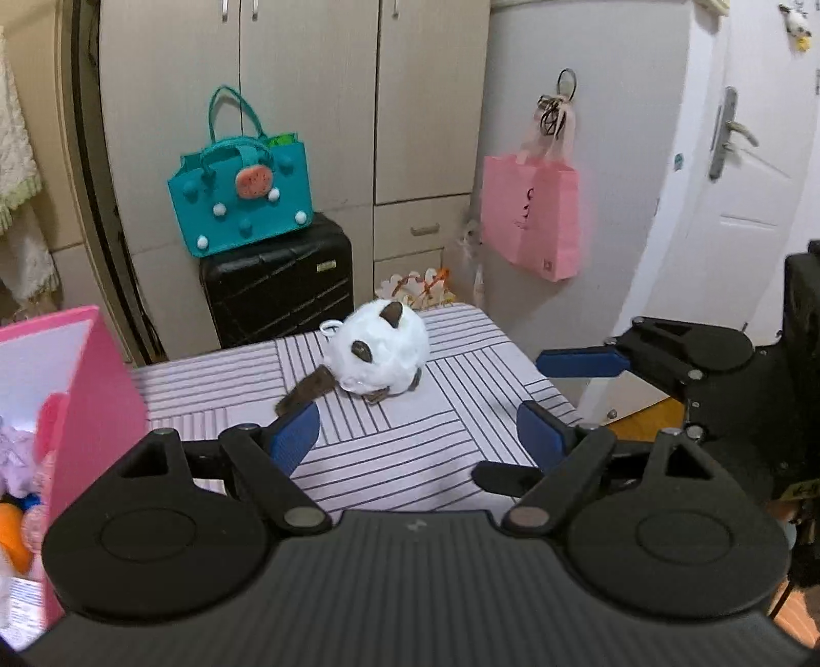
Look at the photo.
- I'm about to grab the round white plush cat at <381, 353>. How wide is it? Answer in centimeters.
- 8.3 centimeters.
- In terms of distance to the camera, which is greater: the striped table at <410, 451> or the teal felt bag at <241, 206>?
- The teal felt bag.
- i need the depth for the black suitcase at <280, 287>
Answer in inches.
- 31.8 inches.
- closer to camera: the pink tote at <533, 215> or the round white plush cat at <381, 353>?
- The round white plush cat.
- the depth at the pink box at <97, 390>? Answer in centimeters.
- 17.9 centimeters.
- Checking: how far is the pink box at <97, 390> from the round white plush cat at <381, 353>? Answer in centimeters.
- 20.5 centimeters.
